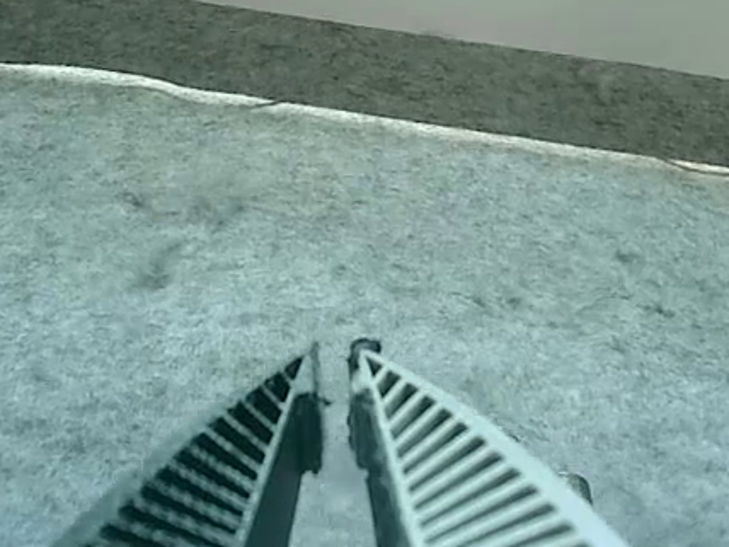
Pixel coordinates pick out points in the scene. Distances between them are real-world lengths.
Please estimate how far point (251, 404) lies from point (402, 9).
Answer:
Roughly 14.6 inches.
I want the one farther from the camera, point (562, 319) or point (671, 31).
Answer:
Point (671, 31) is further.
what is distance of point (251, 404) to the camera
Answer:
Its depth is about 4.5 inches.
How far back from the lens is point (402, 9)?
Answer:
The depth is 17.3 inches.
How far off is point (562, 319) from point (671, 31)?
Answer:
About 9.4 inches.
